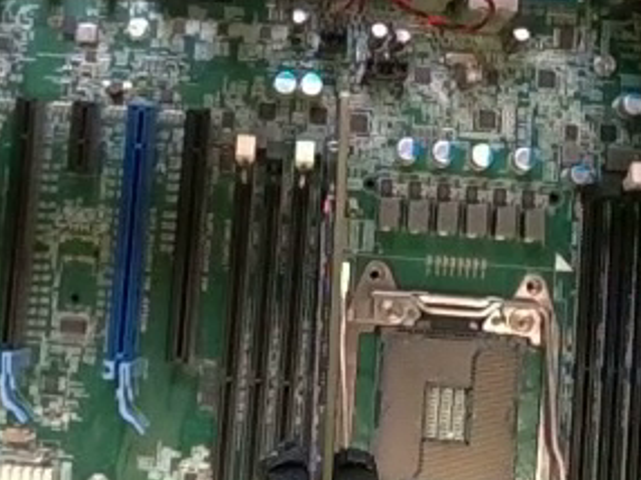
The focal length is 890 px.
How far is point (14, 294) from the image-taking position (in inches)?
11.84

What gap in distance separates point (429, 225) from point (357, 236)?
2.6 cm

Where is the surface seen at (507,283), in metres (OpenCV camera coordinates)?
(0.066, 0.016, 0.321)

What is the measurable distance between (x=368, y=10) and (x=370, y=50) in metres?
0.015

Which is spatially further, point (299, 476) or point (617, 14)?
point (617, 14)

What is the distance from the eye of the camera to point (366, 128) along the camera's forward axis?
32.2 centimetres

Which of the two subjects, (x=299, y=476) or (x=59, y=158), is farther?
(x=59, y=158)

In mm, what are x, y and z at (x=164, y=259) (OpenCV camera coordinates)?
(-56, 7, 313)

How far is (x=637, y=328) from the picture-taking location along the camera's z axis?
0.319m

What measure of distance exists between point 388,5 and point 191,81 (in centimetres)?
7.7

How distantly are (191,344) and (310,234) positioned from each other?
0.057 m

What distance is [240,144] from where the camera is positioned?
0.987 ft

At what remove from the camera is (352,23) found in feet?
1.060

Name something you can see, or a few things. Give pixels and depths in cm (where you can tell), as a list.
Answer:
- socket [451,407]: 31.6 cm
- ram [332,339]

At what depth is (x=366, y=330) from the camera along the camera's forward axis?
316 mm

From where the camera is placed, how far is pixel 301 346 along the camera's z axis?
31.2 cm

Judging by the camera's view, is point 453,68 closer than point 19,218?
No

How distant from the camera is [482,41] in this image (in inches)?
12.85
